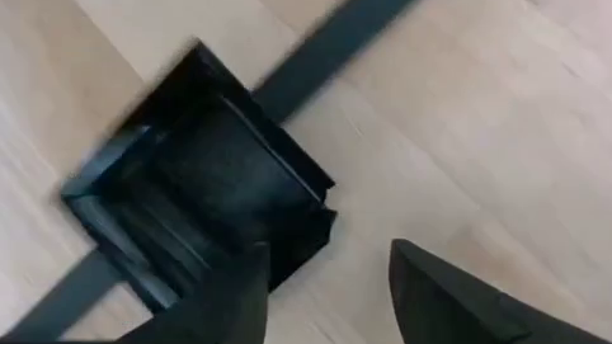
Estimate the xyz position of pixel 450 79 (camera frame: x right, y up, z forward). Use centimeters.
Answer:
(4.0, 2.6, 11.7)

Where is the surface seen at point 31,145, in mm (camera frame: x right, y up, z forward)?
(-107, 10, 154)

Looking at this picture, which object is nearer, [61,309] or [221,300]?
[221,300]

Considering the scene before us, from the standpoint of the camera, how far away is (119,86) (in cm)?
14.6

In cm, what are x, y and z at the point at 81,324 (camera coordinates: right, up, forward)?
(-7.9, -5.3, 13.8)

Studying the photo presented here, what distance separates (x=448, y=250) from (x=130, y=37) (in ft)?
0.422

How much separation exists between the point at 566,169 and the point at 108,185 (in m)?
0.134

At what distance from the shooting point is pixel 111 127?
5.69 inches

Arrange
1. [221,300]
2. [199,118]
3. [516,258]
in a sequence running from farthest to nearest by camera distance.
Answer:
[199,118]
[516,258]
[221,300]

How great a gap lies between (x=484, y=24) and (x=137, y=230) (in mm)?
119

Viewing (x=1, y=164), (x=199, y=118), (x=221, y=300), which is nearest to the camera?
(x=221, y=300)

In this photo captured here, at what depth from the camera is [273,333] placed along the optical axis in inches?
4.76

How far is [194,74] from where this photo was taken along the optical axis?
13.0 cm

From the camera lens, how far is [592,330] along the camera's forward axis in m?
0.101

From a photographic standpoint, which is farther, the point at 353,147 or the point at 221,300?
the point at 353,147

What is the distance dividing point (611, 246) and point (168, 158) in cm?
12.4

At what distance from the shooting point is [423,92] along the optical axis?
0.390 feet

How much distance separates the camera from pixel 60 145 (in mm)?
150

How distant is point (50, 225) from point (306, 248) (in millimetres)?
99

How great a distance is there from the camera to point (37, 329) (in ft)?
0.467

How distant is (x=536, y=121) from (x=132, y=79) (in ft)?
0.421

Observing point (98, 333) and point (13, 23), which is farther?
point (13, 23)

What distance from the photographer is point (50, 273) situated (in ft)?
0.473
